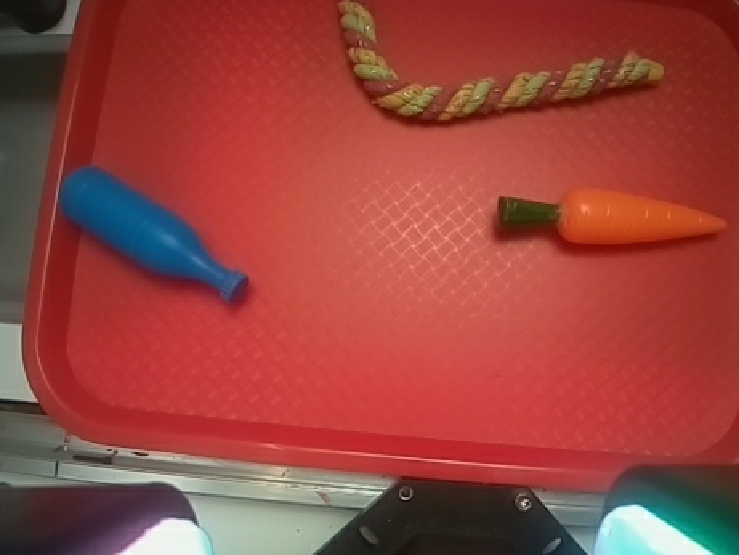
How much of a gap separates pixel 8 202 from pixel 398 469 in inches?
11.47

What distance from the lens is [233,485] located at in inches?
11.26

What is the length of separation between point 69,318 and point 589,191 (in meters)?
0.30

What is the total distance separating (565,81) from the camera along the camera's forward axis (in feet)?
1.00

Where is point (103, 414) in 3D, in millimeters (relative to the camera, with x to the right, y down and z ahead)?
(-148, 75, 287)

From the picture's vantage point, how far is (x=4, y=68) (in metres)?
0.35

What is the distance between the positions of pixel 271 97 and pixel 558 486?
272 millimetres

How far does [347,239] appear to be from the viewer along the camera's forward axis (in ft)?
1.00

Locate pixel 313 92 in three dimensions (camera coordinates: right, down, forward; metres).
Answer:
(-0.033, -0.109, 0.320)

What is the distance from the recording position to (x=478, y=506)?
10.00 inches

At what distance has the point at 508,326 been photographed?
291 millimetres

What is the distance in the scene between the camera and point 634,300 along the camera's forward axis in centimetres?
28.9

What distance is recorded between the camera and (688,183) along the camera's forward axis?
29.9 cm

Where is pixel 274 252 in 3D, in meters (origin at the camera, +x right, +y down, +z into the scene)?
(-0.054, -0.014, 0.305)

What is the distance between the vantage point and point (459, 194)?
0.30m

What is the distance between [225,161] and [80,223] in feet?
0.29

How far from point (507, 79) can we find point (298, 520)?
0.918 ft

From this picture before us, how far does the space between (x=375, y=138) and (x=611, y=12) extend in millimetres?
166
